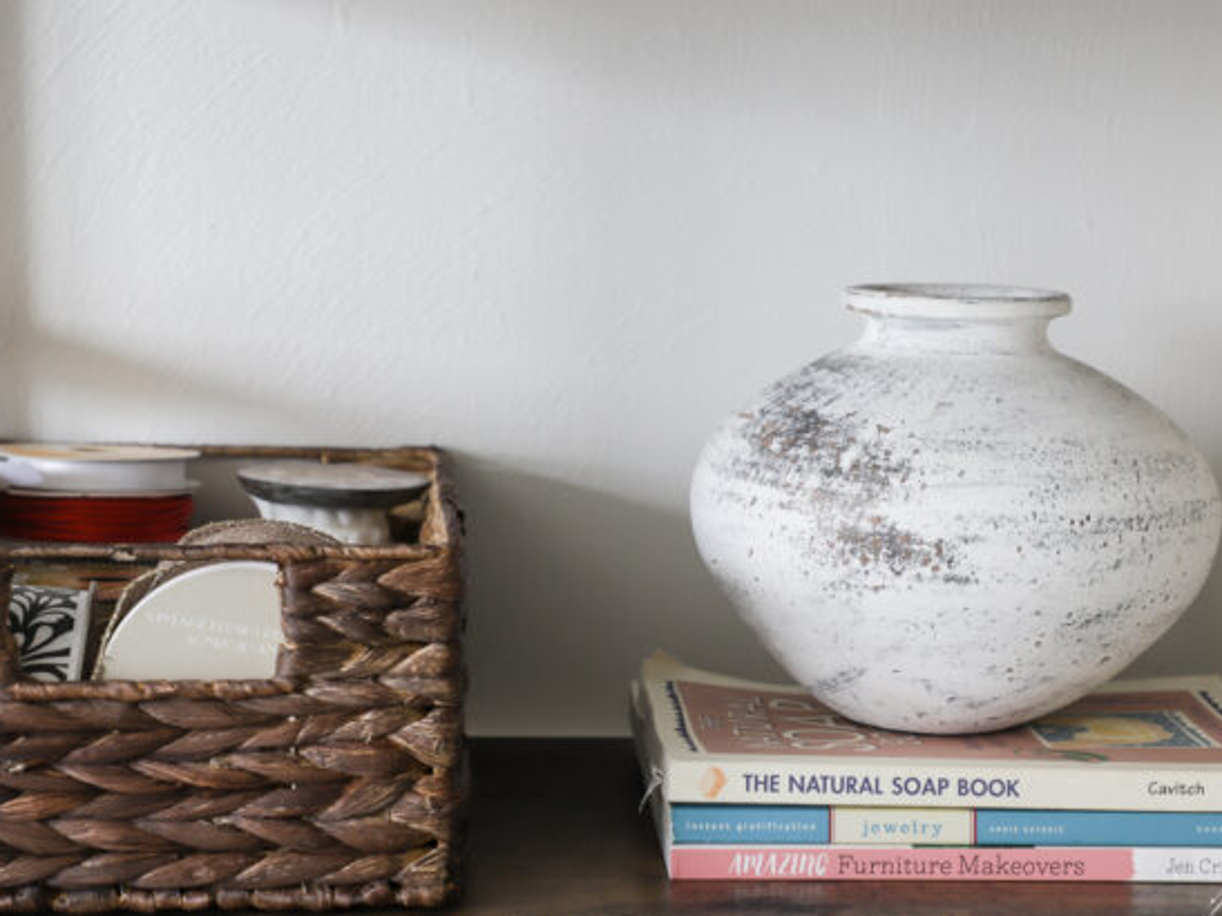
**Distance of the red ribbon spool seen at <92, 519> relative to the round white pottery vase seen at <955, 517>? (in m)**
Roughly 0.357 m in a straight line.

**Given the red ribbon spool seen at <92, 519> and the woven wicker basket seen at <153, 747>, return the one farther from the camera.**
I think the red ribbon spool.

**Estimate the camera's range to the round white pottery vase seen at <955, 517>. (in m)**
Depth: 0.929 m.

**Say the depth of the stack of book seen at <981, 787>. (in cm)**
Depth: 95.0 cm.

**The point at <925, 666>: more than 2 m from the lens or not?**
No.

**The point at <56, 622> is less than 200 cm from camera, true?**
Yes.

